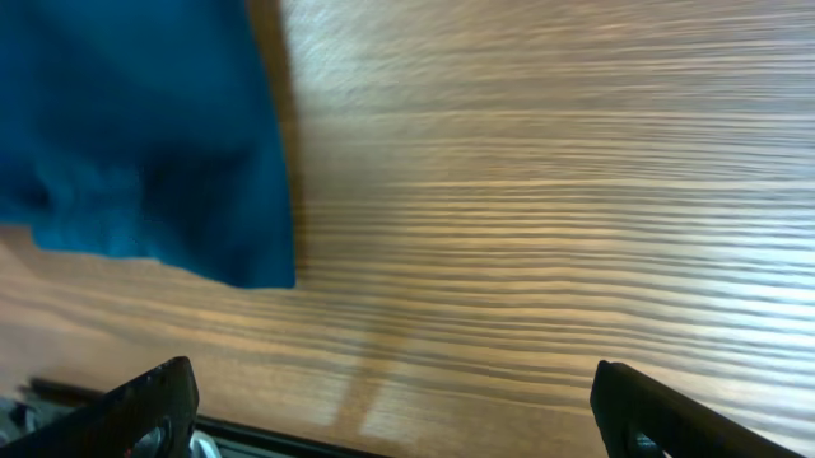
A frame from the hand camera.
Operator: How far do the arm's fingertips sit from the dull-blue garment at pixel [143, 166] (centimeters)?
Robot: 26 centimeters
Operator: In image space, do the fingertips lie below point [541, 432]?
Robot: no
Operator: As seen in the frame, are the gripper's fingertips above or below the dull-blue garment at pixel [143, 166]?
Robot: below
